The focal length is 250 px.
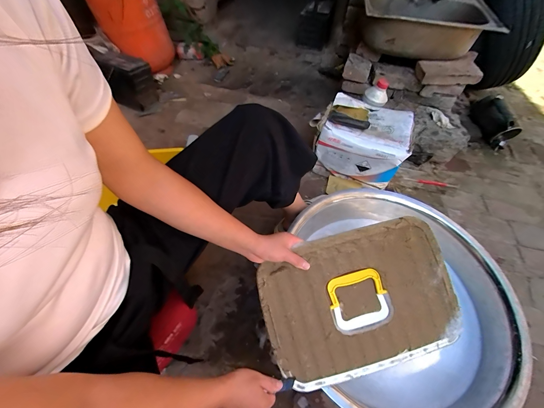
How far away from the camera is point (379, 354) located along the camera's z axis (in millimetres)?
494

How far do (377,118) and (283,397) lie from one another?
36.70 inches

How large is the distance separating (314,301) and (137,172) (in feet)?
1.296

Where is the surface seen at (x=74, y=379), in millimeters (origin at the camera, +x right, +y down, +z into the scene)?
(-199, 176, 253)

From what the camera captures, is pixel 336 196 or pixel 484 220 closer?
pixel 336 196

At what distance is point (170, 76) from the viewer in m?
1.485

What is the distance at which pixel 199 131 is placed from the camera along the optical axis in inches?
46.88

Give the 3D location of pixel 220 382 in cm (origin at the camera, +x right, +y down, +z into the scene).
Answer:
(-8.0, 27.5, 39.0)

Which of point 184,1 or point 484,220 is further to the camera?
point 184,1

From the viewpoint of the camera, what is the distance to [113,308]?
0.348 m

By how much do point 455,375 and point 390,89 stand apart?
1.073 meters

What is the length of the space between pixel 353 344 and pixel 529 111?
188.7 cm

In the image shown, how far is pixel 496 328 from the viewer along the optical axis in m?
0.621

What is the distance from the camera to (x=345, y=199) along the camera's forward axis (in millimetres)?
784

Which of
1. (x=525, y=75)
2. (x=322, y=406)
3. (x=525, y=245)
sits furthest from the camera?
(x=525, y=75)

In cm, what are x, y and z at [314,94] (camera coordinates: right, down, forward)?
(24.4, -63.0, 145.8)

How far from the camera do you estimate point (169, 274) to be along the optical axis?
439 millimetres

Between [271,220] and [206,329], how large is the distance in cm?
40.3

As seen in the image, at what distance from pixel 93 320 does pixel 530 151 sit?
181.9cm

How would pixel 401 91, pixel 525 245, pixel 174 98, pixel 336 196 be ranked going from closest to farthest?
pixel 336 196
pixel 525 245
pixel 401 91
pixel 174 98

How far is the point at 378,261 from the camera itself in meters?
0.516

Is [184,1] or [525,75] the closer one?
[184,1]

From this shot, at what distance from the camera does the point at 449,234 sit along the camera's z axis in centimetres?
75.8
